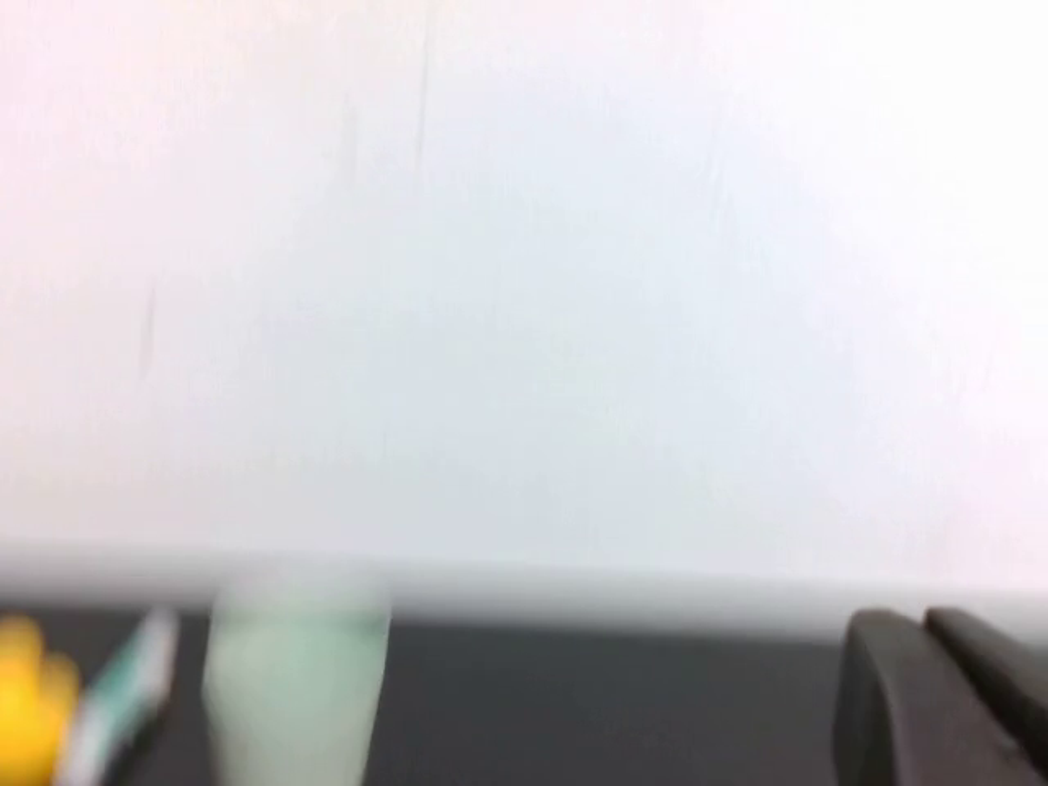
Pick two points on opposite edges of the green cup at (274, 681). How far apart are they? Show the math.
Real size: about 9.0 cm
Opposite edges: (205, 678), (378, 688)
Size in pixels = sqrt((378 - 205)^2 + (688 - 678)^2) = 173 px
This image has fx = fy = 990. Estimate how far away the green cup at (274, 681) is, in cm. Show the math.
Distance from the camera = focal length * real size / size in pixels = 990 * 9.0 / 173 = 51.5 cm
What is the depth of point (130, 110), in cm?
59.1
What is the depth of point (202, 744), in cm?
57.6
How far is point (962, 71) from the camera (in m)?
0.617
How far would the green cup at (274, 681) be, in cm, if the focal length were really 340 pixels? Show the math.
Distance from the camera = focal length * real size / size in pixels = 340 * 9.0 / 173 = 17.7 cm
